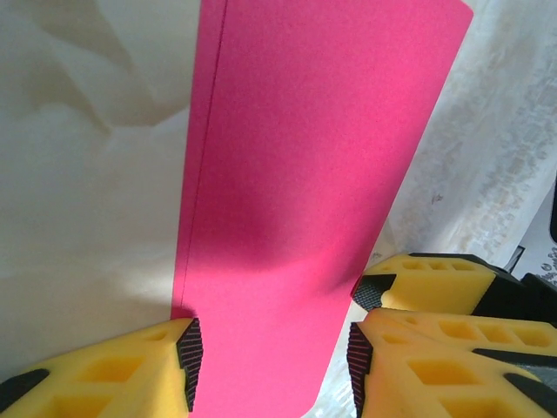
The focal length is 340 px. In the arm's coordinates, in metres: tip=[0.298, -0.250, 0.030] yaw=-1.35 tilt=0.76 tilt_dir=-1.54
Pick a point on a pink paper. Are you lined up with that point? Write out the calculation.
Pink paper: pixel (316, 91)
Going straight down, the gripper lands at: (238, 302)
Gap right in the image ≈ 0.026 m
Gap up in the image ≈ 0.059 m
Image right, in the arm's axes = (cos(yaw), sin(yaw)) = (cos(-1.35), sin(-1.35)) = (0.219, -0.976)
Image up, in the arm's axes = (-sin(yaw), cos(yaw)) = (0.976, 0.219)
Move = gap right · image right + gap up · image up = 0.026 · (0.219, -0.976) + 0.059 · (0.976, 0.219) = (0.063, -0.012) m
Goal = tip + move = (0.298, -0.250) + (0.063, -0.012) = (0.361, -0.262) m
Distance to move = √(0.063² + (-0.012)²) = 0.064 m
Lined up (within 0.02 m)? 0.064 ≥ 0.02, so no
